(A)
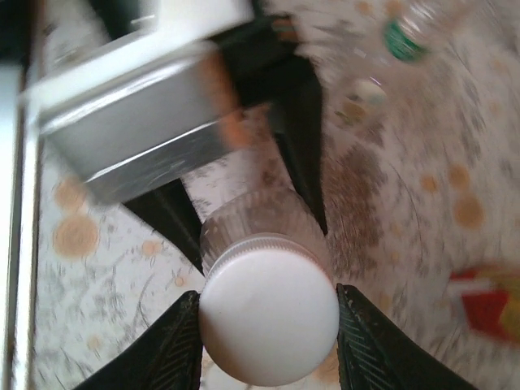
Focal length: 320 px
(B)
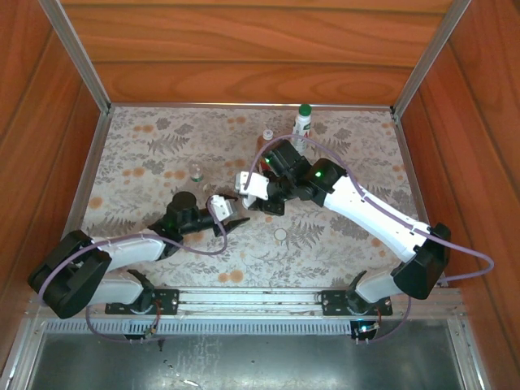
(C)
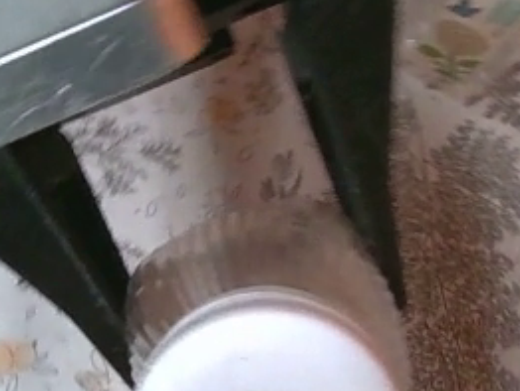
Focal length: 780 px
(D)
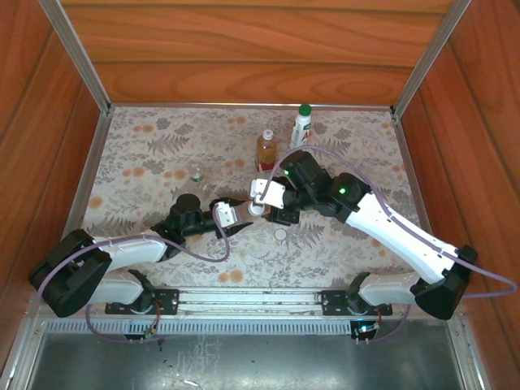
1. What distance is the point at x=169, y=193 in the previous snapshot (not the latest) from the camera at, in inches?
13.3
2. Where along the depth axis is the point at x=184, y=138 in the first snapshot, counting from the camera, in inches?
2.7
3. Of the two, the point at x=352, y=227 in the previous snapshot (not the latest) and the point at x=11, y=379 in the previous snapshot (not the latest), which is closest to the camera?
point at x=352, y=227 in the previous snapshot (not the latest)
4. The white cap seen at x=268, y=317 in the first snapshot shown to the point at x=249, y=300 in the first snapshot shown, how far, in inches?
0.3
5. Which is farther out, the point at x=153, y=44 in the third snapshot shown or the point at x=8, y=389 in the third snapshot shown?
point at x=8, y=389 in the third snapshot shown
